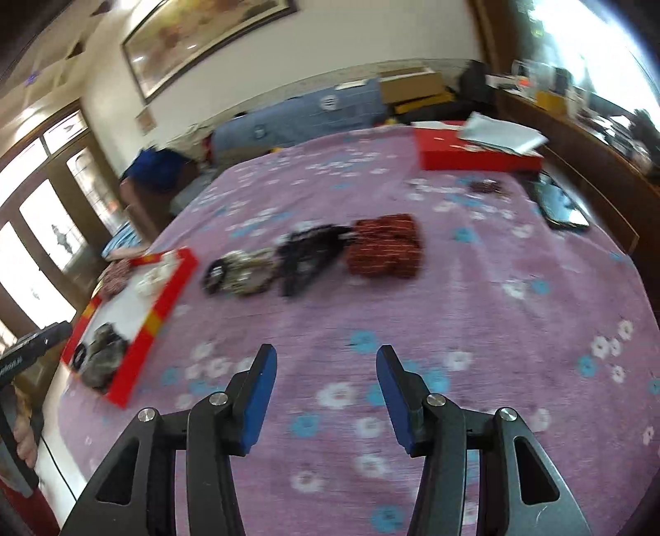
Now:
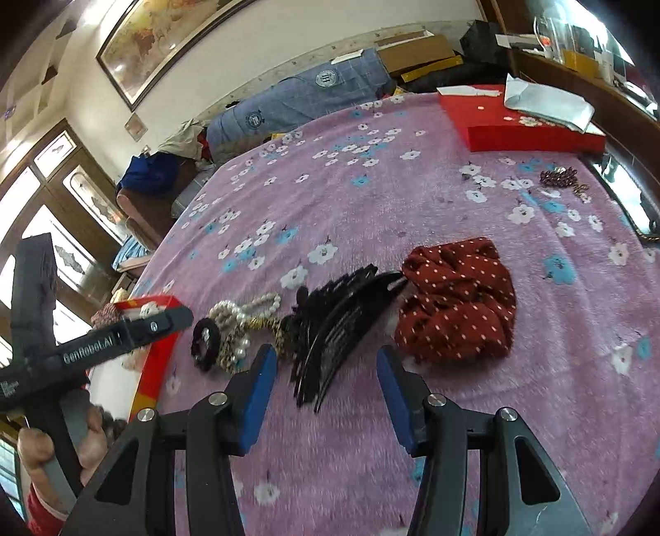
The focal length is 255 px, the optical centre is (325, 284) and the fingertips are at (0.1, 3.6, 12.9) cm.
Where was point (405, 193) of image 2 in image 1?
[369, 194]
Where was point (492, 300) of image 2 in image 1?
[404, 241]
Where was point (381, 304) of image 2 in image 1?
[338, 247]
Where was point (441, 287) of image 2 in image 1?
[372, 233]
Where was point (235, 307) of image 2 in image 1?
[241, 254]
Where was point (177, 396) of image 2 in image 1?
[185, 316]
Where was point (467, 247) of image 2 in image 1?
[395, 217]
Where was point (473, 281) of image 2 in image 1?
[392, 230]
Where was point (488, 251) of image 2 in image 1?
[407, 219]
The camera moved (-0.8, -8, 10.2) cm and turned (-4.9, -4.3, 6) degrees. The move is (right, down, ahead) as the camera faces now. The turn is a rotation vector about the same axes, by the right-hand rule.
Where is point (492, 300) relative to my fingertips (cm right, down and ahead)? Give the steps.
Same point in image 1: (404, 241)
Lens distortion: too large to triangulate
Depth by eye ≈ 12.3 cm
Right of the camera ≈ 9.6 cm
Down from the camera ≈ 0.9 cm
Offset = (right, down, depth) - fingertips = (9.6, 0.9, 12.3) - (0.1, 3.6, 12.9) = (9.5, -2.7, -0.6) cm
Would the fingertips close on that exact spot? no
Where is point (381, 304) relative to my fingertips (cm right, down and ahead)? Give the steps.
Same point in image 1: (338, 247)
Lens distortion: small
Without the rotation = (338, 247) rotated by (4.9, 4.3, -6) degrees = (352, 222)
Disparity in y = 222 - 304 = -82 px
Pixels from centre = 222 - 284 = -62 px
Depth = (focal length · move down - pixels from centre · move ahead) / disparity = (255 · (-8) - (-62) · 10.2) / (-82) = (-2040 - (-632.4)) / (-82) = -1407.6 / (-82) = 17.2 cm
Right of the camera = (x - centre x) · depth / focal length = (381 - 325) · 17.2 / 255 = 3.8 cm
Down from the camera = (y - centre y) · depth / focal length = (304 - 284) · 17.2 / 255 = 1.3 cm
Offset = (right, down, depth) - fingertips = (3.8, 1.3, 17.2) - (0.1, 3.6, 12.9) = (3.7, -2.3, 4.3) cm
Would the fingertips close on that exact spot? no
